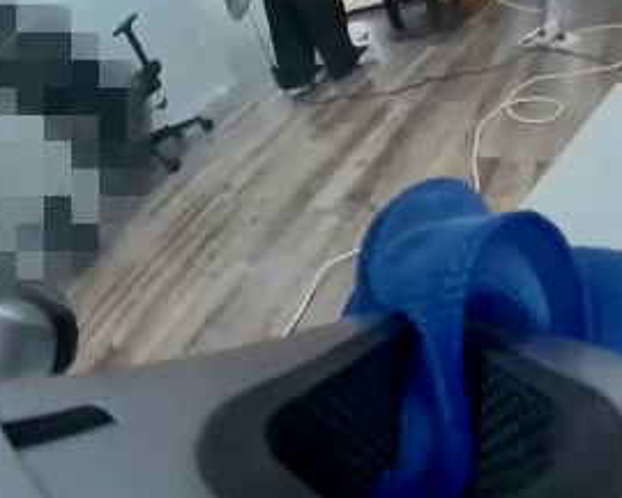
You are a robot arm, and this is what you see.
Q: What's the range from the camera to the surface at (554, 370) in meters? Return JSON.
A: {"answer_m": 0.07}
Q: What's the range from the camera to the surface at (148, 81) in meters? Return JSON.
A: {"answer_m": 1.69}
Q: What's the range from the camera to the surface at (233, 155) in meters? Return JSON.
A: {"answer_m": 1.55}
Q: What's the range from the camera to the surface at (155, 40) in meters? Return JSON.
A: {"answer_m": 2.05}
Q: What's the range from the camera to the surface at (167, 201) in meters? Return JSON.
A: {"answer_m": 1.58}
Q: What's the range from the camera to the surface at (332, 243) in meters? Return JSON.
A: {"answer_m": 0.87}
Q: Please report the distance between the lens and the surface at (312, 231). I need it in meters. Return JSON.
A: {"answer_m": 0.94}
